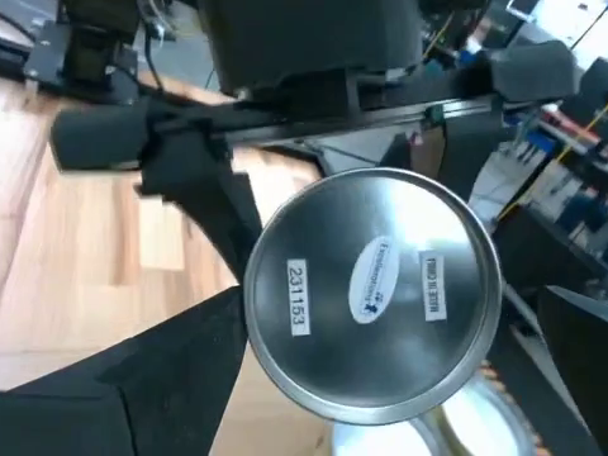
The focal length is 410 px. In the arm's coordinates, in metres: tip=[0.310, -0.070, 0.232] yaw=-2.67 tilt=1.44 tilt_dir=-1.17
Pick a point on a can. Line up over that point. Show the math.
Can: pixel (374, 286)
Spot straight below the gripper: (377, 332)
Gap right in the picture ≈ -0.006 m
Gap up in the picture ≈ 0.008 m
Picture right, in the arm's axes = (cos(yaw), sin(yaw)) = (cos(-2.67), sin(-2.67)) = (-0.891, -0.454)
Picture up, in the arm's axes = (-sin(yaw), cos(yaw)) = (0.454, -0.891)
Move = gap right × picture right + gap up × picture up = -0.006 × (-0.891, -0.454) + 0.008 × (0.454, -0.891) = (0.009, -0.004) m
Goal = tip + move = (0.310, -0.070) + (0.009, -0.004) = (0.319, -0.074) m
Length of the move = √(0.009² + (-0.004)²) = 0.010 m
Already lined up (within 0.02 m)? 0.010 < 0.02, so yes
